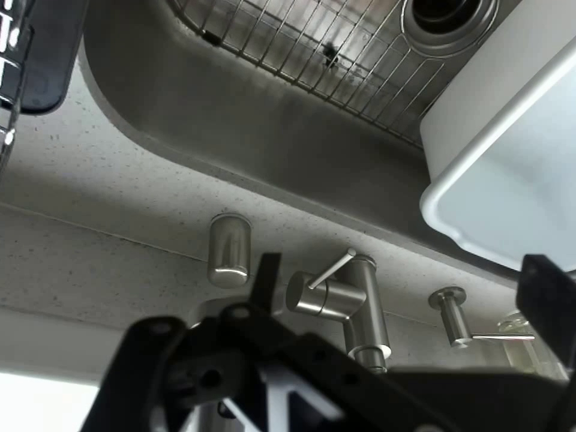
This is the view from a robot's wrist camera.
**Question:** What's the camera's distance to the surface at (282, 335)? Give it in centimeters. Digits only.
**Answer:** 10.1

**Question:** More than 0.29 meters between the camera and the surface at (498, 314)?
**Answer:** Yes

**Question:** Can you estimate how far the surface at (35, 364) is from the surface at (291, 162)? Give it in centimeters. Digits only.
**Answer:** 30.8

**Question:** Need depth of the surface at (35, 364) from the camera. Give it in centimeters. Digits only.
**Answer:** 35.7

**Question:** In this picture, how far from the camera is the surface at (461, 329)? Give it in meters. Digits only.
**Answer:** 0.561

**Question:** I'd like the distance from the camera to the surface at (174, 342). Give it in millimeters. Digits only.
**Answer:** 104

